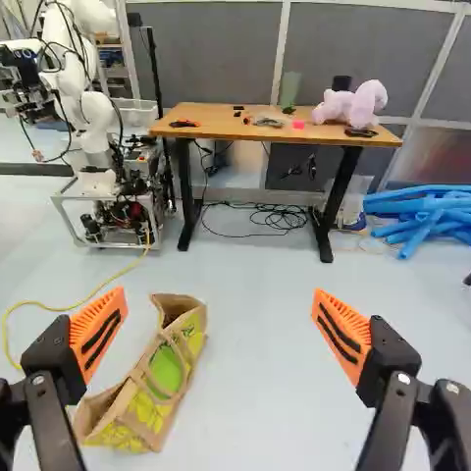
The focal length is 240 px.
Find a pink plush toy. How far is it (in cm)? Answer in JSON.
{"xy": [352, 108], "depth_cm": 100.3}
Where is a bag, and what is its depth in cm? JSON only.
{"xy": [128, 417], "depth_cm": 64.6}
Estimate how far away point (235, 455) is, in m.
0.751
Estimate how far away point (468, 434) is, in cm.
8.3
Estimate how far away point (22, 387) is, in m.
0.106
